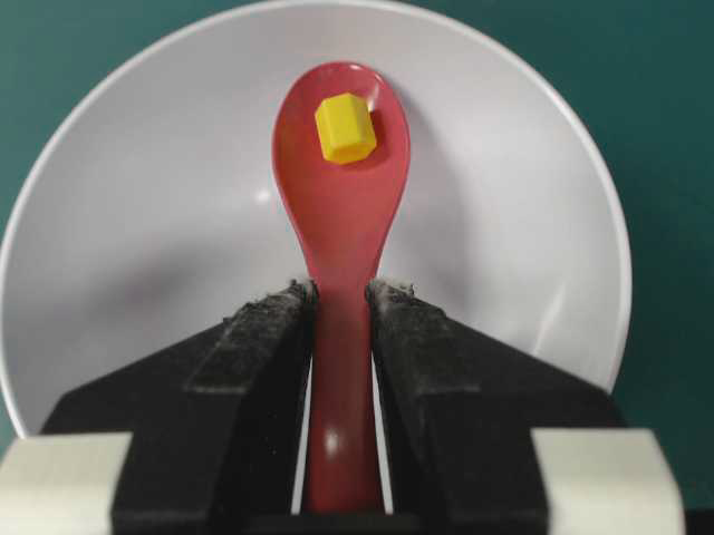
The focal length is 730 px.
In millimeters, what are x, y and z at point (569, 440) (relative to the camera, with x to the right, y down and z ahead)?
(23, 18, 78)

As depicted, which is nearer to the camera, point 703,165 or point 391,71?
point 391,71

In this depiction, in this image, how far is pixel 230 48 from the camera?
0.662ft

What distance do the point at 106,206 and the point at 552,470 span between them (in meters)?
0.17

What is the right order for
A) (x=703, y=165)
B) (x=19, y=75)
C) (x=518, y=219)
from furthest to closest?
(x=19, y=75) → (x=703, y=165) → (x=518, y=219)

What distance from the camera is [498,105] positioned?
0.638ft

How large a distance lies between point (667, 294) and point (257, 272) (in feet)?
0.43

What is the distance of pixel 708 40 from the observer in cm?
26.5

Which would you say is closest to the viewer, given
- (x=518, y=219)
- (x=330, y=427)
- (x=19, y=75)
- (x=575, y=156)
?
(x=330, y=427)

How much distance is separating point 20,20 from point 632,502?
1.044 ft

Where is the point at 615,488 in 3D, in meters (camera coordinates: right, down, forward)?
(0.026, 0.021, 0.071)

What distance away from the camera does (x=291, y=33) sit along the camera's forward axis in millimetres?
201

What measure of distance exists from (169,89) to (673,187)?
0.546 feet

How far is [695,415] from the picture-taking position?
0.22m

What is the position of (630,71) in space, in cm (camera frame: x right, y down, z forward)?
(10.1, -7.5, 26.4)

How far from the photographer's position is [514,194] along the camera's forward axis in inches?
8.01

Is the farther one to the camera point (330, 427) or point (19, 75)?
point (19, 75)

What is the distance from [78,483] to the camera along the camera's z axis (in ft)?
0.24

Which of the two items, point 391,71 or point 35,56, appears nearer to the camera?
point 391,71

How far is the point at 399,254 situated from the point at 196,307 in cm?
6.5

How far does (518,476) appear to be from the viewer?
2.89 inches

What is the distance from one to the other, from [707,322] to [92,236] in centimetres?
18.7

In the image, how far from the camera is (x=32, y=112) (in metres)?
0.29
